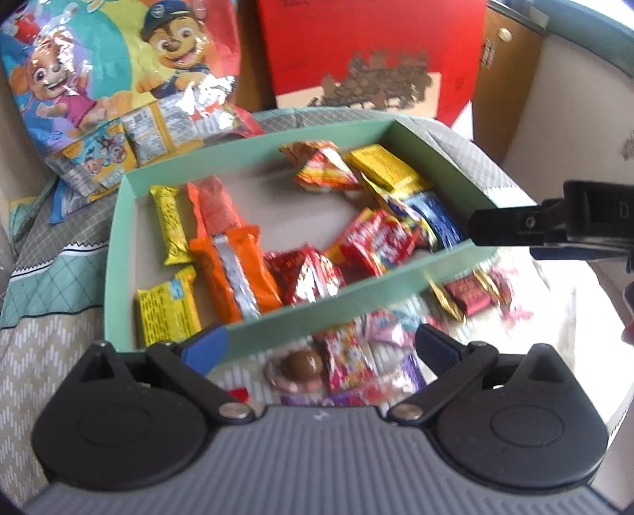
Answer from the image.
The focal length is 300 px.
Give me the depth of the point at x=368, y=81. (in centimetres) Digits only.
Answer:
48.3
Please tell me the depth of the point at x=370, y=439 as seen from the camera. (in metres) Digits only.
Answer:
0.052
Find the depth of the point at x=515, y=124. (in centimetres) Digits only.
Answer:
101.0
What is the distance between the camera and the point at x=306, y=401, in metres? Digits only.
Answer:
0.204
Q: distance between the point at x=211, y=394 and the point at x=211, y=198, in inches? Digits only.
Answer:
11.5
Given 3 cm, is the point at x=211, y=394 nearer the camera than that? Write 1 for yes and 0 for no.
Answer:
0
